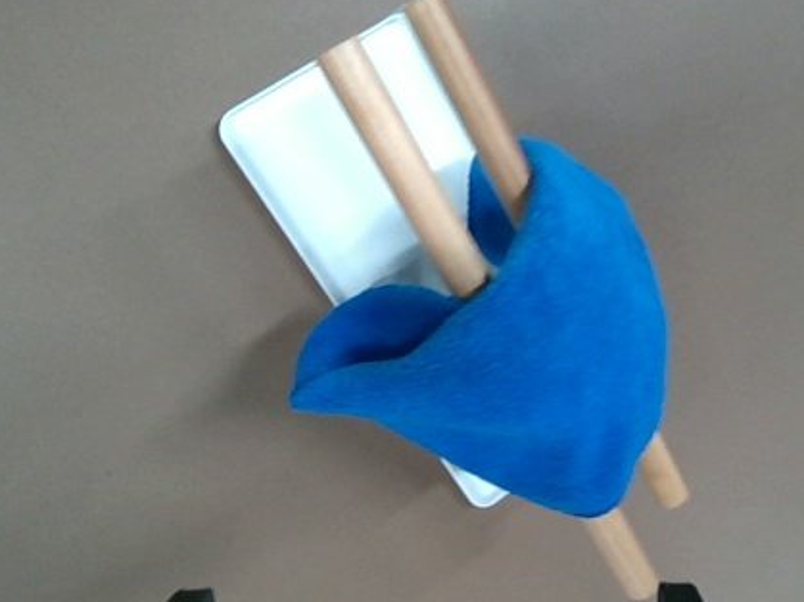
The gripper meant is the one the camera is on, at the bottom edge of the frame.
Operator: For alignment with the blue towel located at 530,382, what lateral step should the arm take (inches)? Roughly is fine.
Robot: 1 in right
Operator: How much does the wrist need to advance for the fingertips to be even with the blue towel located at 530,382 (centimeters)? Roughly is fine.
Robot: 9 cm
